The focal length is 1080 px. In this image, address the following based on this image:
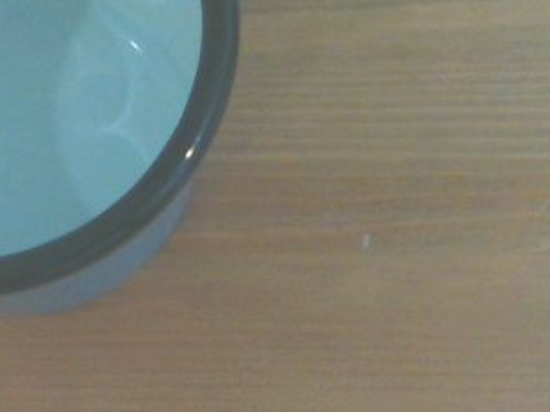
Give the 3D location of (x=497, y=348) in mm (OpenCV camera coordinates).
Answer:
(49, 32, 249)

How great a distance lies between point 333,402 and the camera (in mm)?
243

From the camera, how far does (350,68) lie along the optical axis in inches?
10.16

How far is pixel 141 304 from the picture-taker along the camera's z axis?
243mm

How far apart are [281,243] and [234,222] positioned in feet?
0.038

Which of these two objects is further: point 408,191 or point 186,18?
point 408,191

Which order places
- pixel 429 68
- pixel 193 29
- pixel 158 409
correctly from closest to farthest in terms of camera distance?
pixel 193 29 → pixel 158 409 → pixel 429 68

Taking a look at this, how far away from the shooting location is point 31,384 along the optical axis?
9.36 inches

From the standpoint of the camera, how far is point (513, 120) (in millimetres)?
259

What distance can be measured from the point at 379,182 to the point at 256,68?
3.9 cm

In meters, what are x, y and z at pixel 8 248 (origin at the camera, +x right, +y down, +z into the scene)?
(-0.061, 0.010, 0.242)

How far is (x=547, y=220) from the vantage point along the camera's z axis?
25.5 centimetres

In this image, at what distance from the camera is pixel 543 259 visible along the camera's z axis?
0.832ft

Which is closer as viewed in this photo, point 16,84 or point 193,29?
point 193,29

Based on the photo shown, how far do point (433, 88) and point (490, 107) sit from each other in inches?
0.55

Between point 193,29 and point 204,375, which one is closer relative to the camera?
point 193,29

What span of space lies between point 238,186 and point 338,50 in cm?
4.1

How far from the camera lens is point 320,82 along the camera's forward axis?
257 millimetres

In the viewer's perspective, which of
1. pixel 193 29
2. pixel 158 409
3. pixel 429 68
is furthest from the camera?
pixel 429 68

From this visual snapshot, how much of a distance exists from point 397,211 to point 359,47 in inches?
1.58

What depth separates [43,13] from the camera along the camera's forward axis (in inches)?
9.93

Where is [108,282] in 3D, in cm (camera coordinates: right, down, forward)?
(-3.7, 1.7, 23.6)
